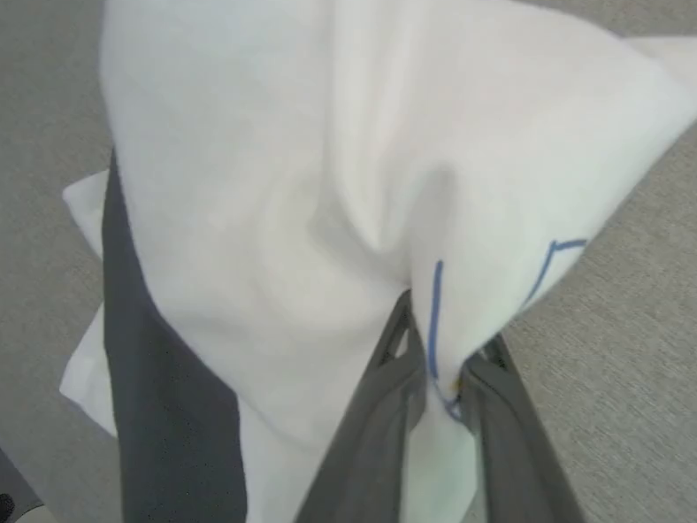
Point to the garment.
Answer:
(317, 183)

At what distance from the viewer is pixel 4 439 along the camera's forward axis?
0.694 feet

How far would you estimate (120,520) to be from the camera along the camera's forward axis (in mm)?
186

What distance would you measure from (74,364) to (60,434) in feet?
0.101

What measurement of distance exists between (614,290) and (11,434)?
0.266 metres

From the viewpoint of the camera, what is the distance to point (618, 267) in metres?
0.162

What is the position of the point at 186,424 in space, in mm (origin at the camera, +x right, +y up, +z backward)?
(-57, -58, -165)

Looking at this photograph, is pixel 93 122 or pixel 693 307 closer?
pixel 693 307

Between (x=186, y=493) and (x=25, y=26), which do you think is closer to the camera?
(x=186, y=493)

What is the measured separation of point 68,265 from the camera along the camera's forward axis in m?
0.223

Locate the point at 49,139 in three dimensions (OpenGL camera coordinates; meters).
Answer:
(-0.151, 0.062, -0.243)

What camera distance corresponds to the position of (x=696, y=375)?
146mm

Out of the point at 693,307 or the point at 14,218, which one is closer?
the point at 693,307

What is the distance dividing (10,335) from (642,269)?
28.4 centimetres

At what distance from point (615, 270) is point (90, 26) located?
29.5cm

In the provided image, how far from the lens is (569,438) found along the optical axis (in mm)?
152

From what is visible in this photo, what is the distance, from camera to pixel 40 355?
0.217 m

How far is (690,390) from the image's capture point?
14.6 centimetres
